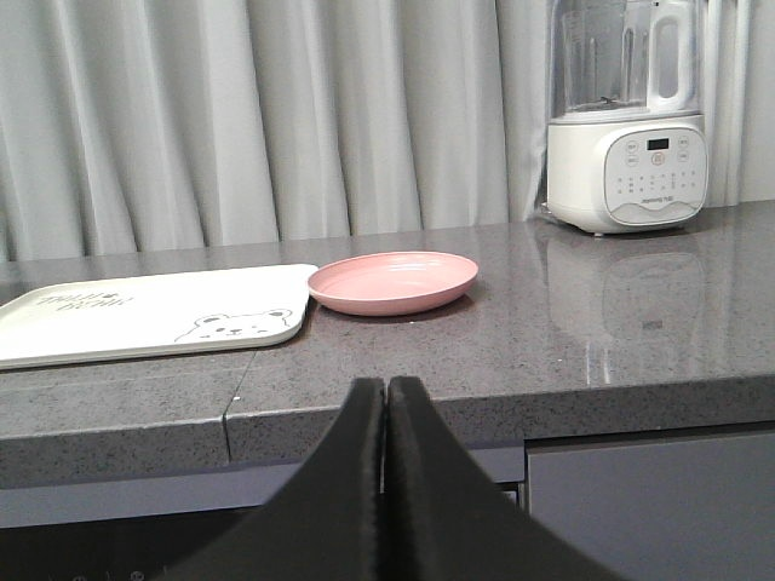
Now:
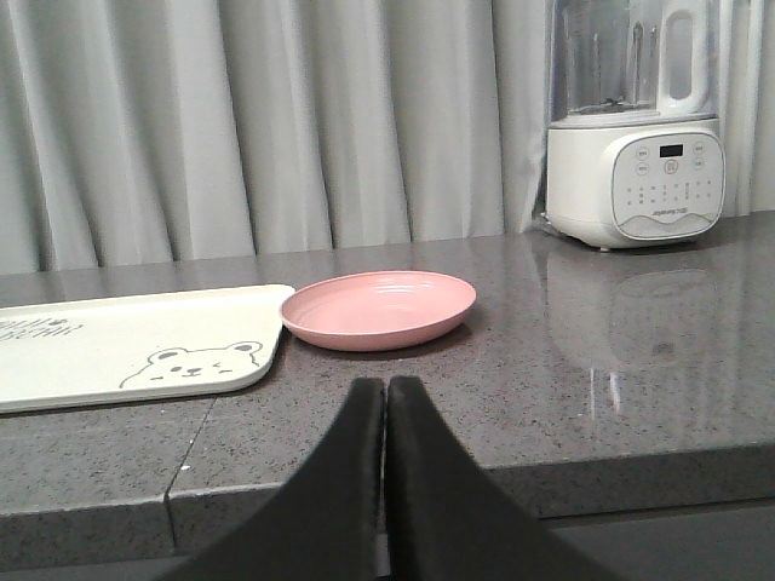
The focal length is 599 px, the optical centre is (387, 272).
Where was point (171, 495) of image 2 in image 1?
[227, 417]
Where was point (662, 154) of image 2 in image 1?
[650, 147]
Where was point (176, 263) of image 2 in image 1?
[208, 248]
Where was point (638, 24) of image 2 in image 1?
[630, 29]
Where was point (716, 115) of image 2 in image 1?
[700, 112]
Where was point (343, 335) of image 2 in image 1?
[362, 301]
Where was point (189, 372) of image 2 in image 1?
[232, 331]
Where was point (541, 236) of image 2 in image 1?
[543, 224]
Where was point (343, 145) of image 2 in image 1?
[360, 141]
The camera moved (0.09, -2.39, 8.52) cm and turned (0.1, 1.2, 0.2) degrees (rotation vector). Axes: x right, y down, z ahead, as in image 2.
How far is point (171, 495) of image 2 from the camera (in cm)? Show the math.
In image 1: (227, 417)
Lens distortion: small
Without the rotation = (227, 417) rotated by (-0.1, -1.2, -0.2) degrees = (214, 420)
Disparity in y = 420 - 495 = -75 px
Pixels from centre = 420 - 272 = 148 px
Depth = (focal length * move down - pixels from centre * move ahead) / disparity = (599 * (-2.39) - 148 * 8.52) / (-75) = (-1431.61 - 1260.96) / (-75) = -2692.57 / (-75) = 35.9 cm
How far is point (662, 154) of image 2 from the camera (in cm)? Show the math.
In image 1: (650, 147)
Lens distortion: small
Without the rotation = (650, 147) rotated by (-0.1, -1.2, -0.2) degrees = (635, 148)
Disparity in x = 635 - 662 = -27 px
Pixels from centre = 635 - 387 = 248 px
Depth = (focal length * move right - pixels from centre * move ahead) / disparity = (599 * 0.09 - 248 * 8.52) / (-27) = (53.91 - 2112.96) / (-27) = -2059.05 / (-27) = 76.3 cm
